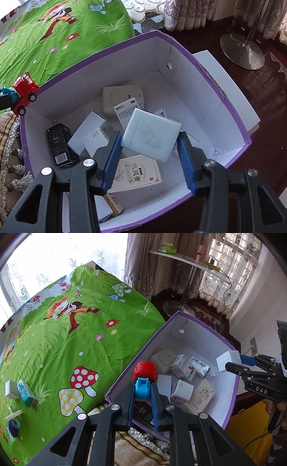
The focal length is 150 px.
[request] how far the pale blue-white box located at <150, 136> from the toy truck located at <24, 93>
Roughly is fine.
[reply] 17 centimeters.
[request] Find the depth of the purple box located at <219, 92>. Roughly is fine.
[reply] 18 centimeters.
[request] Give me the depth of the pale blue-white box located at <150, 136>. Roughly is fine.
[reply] 11 centimeters.
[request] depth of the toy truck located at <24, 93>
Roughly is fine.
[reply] 15 centimeters.
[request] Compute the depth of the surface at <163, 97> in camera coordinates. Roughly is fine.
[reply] 31 centimeters.
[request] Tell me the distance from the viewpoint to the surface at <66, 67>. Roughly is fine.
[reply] 23 centimeters.
